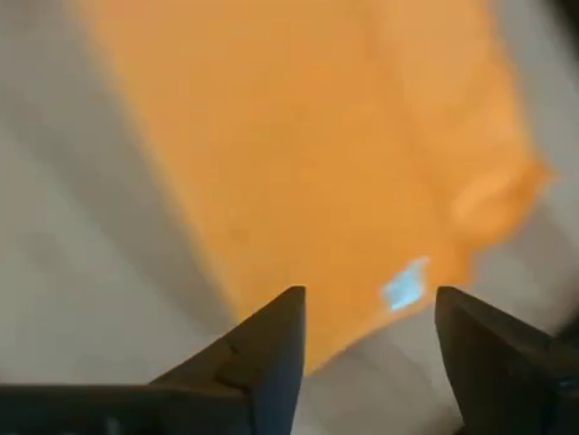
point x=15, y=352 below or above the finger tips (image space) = Below
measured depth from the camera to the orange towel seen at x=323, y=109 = 18.8 centimeters
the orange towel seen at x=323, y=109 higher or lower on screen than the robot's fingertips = Higher
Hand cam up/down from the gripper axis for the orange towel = Up
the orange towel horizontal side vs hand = Left
